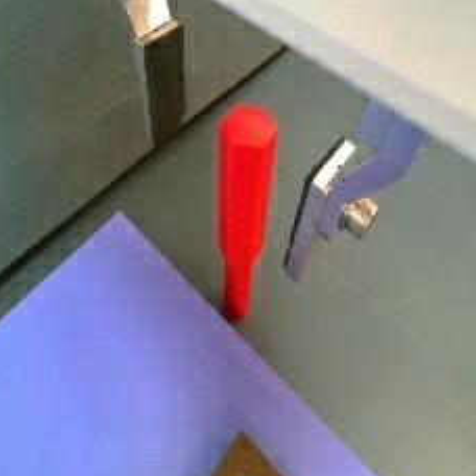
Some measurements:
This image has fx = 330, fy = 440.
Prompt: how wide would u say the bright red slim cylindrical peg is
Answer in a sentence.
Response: From the image, the width of the bright red slim cylindrical peg is estimated at 2.1 cm.

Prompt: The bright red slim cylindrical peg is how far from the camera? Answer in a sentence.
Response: The camera sees the bright red slim cylindrical peg at a depth of 12.4 cm.

